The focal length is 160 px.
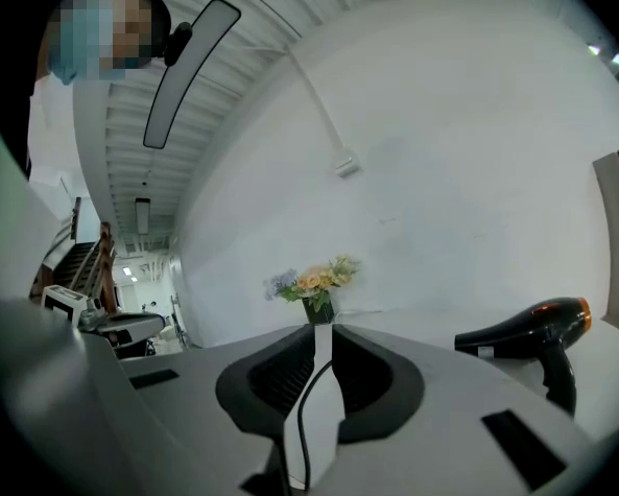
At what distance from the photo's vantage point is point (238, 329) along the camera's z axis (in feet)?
4.233

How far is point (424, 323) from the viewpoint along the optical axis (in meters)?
0.374

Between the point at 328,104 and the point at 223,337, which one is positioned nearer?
the point at 328,104

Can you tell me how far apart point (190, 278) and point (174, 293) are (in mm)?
2113

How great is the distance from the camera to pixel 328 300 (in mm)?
556

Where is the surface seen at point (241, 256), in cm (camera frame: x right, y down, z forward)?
(-50.4, 6.2, 112.4)

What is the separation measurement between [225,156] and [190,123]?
79.2 cm

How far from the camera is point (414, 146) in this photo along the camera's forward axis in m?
0.437

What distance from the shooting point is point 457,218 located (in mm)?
384

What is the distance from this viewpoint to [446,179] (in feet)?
1.286

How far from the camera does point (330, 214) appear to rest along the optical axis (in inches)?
26.13

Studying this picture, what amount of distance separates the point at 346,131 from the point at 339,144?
0.070 metres

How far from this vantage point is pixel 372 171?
54.2cm

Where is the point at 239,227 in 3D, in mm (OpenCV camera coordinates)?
(-521, -154, 1119)

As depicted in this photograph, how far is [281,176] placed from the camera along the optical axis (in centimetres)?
82.9

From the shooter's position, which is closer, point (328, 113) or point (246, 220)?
point (328, 113)

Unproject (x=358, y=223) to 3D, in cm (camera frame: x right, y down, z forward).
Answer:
(19.1, -9.4, 59.2)

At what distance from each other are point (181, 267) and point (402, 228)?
144.04 inches

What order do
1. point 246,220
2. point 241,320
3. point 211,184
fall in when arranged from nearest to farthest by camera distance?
point 246,220, point 241,320, point 211,184

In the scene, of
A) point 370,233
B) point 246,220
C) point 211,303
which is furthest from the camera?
point 211,303

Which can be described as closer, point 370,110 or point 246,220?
point 370,110

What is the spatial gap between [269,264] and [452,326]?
88.2 cm

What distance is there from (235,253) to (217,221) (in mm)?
449
